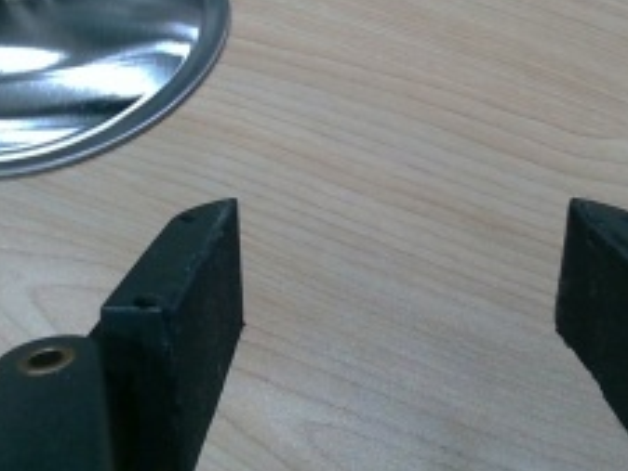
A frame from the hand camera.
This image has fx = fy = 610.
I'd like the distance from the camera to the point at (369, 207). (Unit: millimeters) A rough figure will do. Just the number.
190
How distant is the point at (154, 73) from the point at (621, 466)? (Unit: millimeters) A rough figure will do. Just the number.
189
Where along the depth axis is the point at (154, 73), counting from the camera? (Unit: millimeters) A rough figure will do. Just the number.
219
